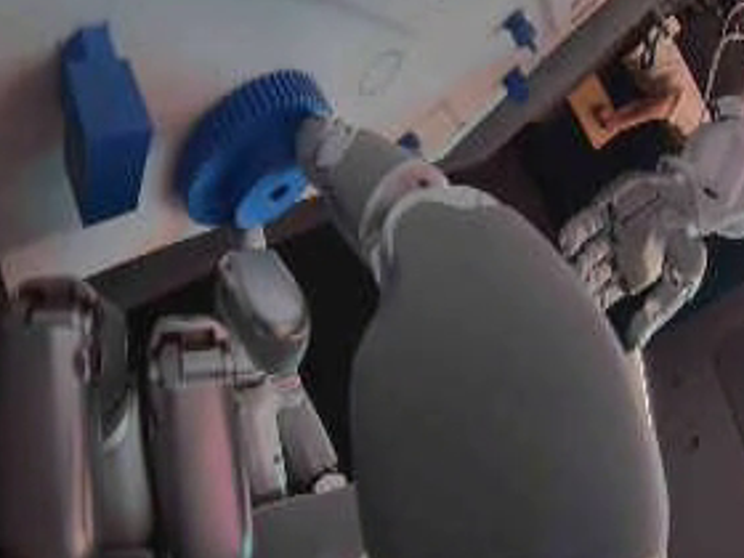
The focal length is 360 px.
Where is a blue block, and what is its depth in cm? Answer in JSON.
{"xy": [102, 120], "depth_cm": 5.1}
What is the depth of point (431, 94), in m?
0.220
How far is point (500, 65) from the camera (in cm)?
25.3
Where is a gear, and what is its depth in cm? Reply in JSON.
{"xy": [251, 147], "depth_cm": 11.3}
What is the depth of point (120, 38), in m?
0.064
